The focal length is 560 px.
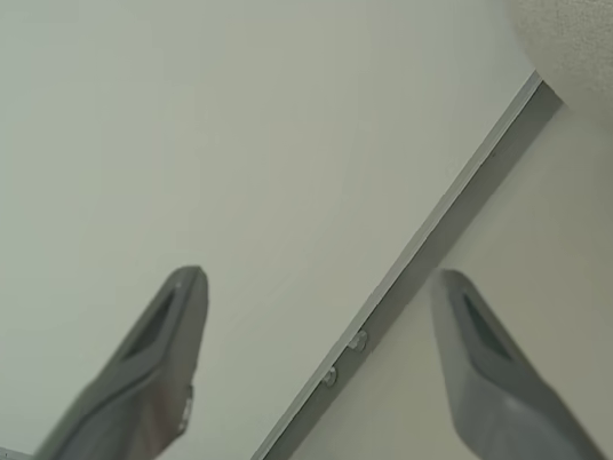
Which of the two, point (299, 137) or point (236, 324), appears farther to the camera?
point (236, 324)

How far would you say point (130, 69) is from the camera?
0.66 metres

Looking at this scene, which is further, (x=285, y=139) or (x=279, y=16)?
(x=285, y=139)

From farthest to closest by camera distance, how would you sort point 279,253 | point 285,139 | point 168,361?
point 279,253
point 285,139
point 168,361

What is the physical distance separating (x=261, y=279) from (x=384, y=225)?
0.641ft

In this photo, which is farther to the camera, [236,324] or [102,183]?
[236,324]

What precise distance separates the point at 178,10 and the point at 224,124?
141 millimetres

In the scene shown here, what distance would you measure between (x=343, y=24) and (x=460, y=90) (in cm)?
17.9

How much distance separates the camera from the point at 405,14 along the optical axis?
68.0 cm

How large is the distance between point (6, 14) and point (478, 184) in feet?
2.20

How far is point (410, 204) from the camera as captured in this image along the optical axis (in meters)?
0.80

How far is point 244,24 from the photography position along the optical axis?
65.7 centimetres

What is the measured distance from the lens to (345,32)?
679 mm

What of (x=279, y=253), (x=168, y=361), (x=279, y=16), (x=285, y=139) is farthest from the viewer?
(x=279, y=253)

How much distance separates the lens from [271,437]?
3.209ft

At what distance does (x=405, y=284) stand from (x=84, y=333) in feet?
1.66

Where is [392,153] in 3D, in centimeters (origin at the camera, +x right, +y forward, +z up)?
(11.7, 76.2, 10.3)

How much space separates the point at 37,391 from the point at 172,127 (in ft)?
1.56

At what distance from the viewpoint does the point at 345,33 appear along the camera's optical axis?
2.228ft

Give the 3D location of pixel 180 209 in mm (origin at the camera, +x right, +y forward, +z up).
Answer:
(-168, 749, 27)

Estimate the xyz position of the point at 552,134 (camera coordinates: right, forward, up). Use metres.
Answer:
(0.336, 0.770, 0.130)

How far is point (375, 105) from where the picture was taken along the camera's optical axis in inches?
28.64

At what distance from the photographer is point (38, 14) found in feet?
2.02
